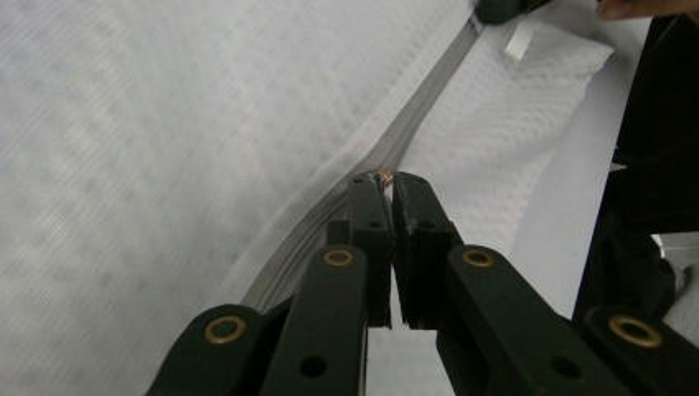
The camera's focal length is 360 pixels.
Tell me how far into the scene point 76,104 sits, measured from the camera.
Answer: Roughly 95 mm.
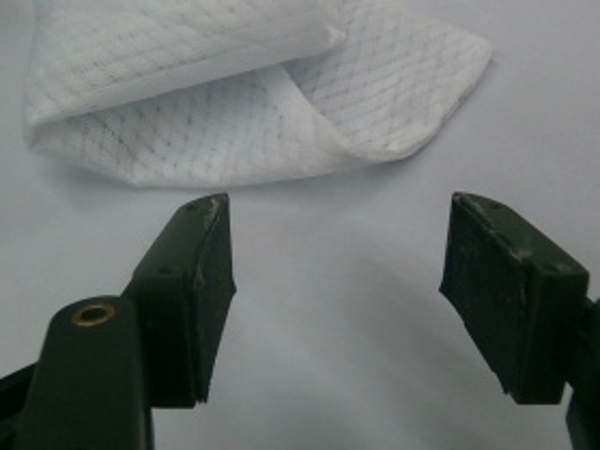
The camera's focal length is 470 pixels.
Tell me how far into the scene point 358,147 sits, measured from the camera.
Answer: Roughly 145 mm.
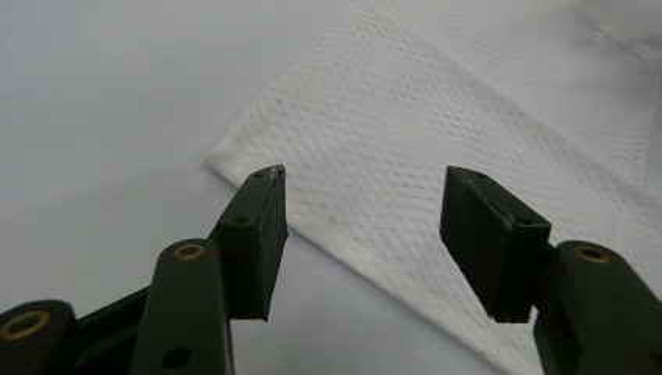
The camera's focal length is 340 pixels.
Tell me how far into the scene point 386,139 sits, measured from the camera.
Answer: Roughly 179 mm.
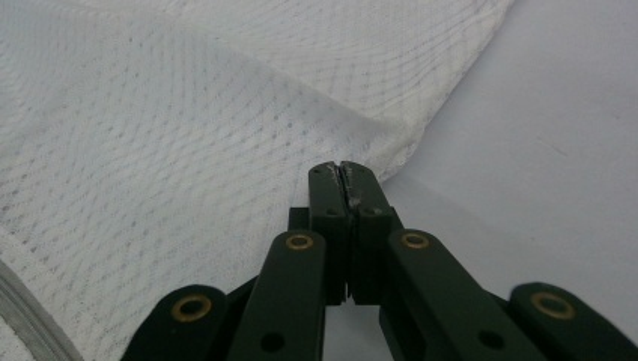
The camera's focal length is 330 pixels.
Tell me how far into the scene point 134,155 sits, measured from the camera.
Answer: Roughly 140 mm.
